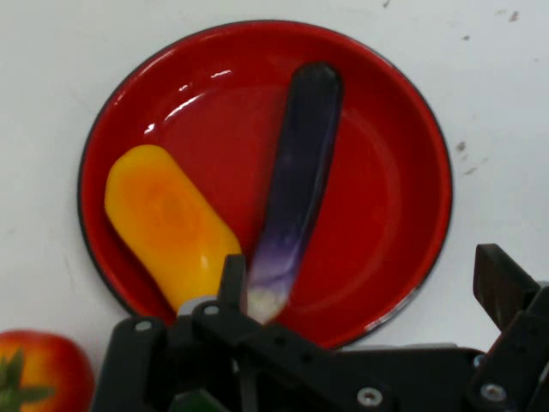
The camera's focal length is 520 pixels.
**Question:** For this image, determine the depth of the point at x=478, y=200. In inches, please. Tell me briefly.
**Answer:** From where the picture was taken, the point at x=478, y=200 is about 14.0 inches away.

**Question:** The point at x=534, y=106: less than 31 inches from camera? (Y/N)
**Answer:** Y

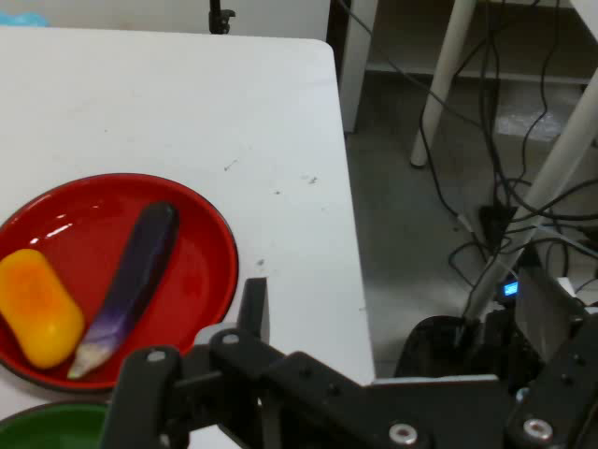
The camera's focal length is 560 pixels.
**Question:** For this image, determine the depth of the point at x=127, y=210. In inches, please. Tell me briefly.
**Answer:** From where the picture was taken, the point at x=127, y=210 is about 23.7 inches away.

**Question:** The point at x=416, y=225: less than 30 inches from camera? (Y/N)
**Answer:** N

